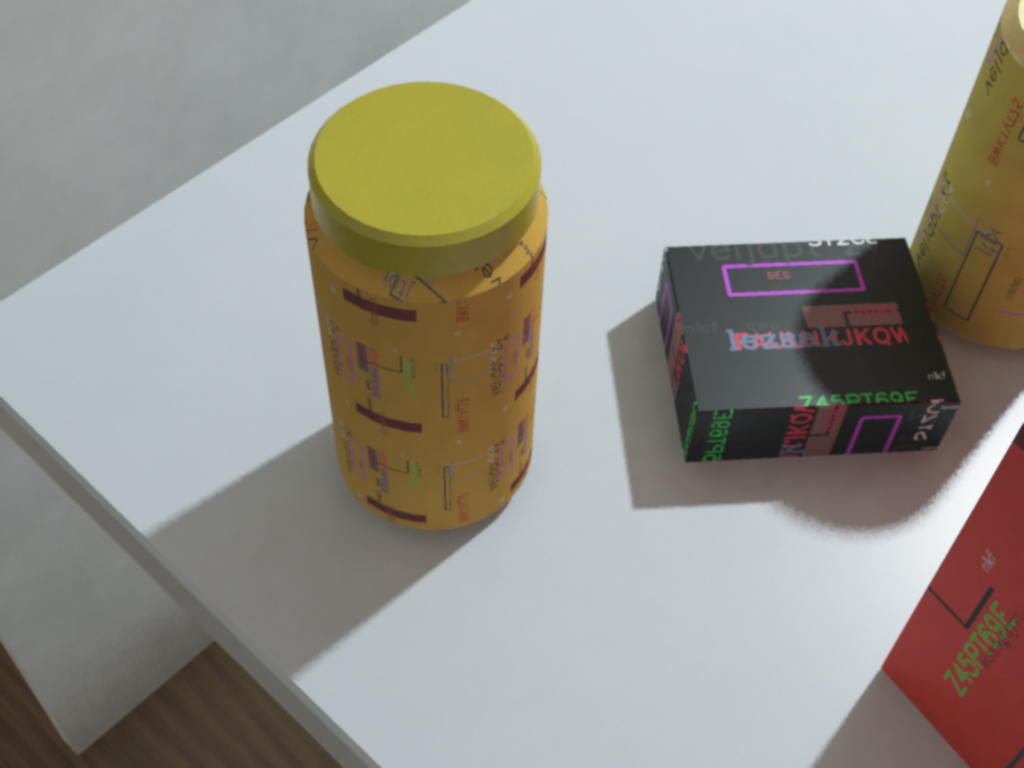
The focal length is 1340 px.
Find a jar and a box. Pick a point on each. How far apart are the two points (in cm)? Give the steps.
Jar: pixel (429, 297), depth: about 34.0 cm
Box: pixel (802, 350), depth: about 44.9 cm
Gap in the image plane: about 11.9 cm
Depth gap = 44.9 - 34.0 = 10.9 cm
Distance = sqrt(gap in the image plane^2 + depth gap^2) = sqrt(11.9^2 + 10.9^2) = 16.1 cm
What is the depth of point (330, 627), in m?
0.417
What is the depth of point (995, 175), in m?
0.434
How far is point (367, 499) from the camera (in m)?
0.430
